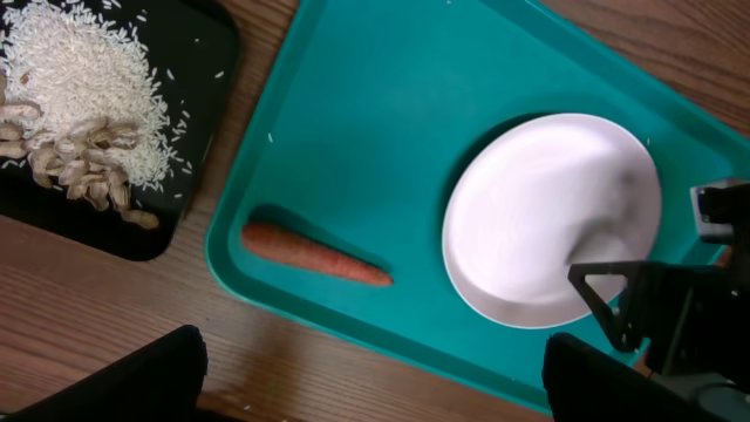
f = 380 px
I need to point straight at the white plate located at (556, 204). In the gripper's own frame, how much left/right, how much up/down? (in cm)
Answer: Right 15.3 cm / down 6.4 cm.
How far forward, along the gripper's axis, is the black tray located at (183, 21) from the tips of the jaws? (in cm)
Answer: 21.9 cm.
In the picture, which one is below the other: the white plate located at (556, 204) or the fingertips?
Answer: The fingertips.
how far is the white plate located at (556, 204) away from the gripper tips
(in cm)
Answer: 27.7 cm.
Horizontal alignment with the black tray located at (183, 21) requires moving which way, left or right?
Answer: Left.
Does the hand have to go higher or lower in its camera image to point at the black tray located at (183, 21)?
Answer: Up.
